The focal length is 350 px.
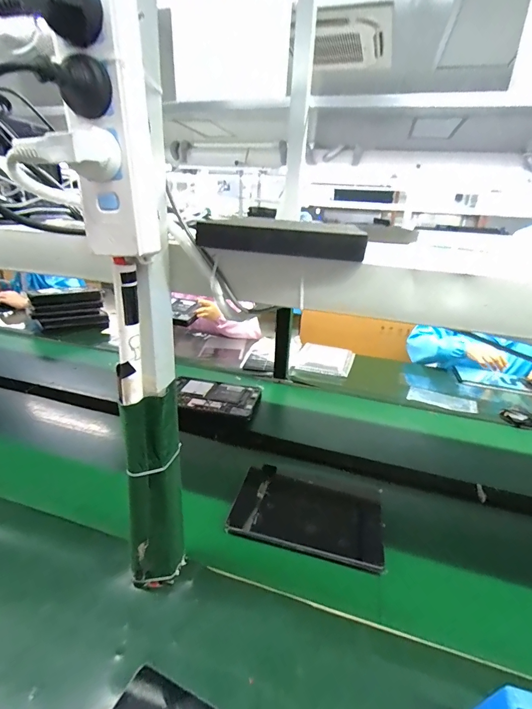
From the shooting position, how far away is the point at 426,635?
0.47 m

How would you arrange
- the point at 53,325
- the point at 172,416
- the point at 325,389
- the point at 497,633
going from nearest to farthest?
the point at 172,416 → the point at 497,633 → the point at 325,389 → the point at 53,325

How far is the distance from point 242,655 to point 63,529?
1.130 feet

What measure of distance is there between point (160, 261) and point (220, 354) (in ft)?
3.37

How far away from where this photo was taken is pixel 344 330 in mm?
1743

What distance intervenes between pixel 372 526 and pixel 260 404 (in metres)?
0.47

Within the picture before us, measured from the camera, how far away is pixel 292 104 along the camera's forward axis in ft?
2.81

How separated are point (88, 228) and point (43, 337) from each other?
4.705 ft

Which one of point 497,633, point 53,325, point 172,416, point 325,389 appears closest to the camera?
point 172,416

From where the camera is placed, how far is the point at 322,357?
1.29m

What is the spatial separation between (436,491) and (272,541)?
36.4 centimetres

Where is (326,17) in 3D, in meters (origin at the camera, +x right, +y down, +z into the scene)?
(0.353, -1.970, 2.033)

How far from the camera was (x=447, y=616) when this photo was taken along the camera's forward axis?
0.49m

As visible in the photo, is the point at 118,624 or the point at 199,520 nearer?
the point at 118,624

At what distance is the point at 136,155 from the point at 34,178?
98 mm

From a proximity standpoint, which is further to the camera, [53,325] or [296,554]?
[53,325]

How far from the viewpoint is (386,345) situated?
1.72m

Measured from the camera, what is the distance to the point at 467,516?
0.67m

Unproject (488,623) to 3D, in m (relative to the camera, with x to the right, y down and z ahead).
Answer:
(0.306, 0.369, 0.478)

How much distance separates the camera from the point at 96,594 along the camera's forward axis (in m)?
0.47

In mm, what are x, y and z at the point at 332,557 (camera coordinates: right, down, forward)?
(103, 314, 538)

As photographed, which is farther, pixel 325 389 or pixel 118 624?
pixel 325 389

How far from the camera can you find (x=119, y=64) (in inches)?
9.86
